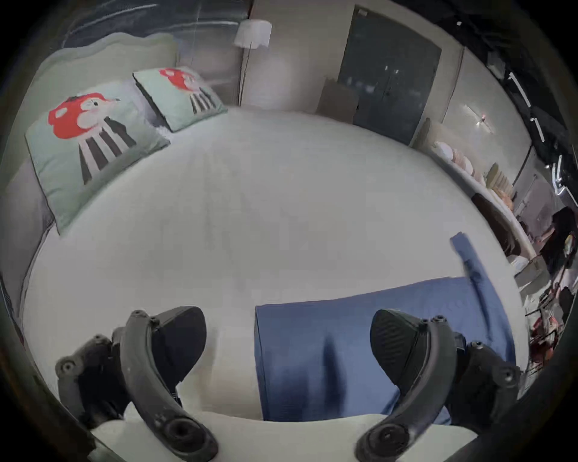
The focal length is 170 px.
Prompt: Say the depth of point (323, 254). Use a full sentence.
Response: Point (323, 254) lies at roughly 8.6 inches from the camera.

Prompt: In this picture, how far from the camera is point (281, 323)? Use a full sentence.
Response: The distance between the lens and point (281, 323) is 6.0 inches.

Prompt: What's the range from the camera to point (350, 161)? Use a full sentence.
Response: Point (350, 161) appears at a camera distance of 17.9 inches.

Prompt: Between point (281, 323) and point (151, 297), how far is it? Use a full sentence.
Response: Point (281, 323) lies at a distance from point (151, 297) of about 5.9 inches.

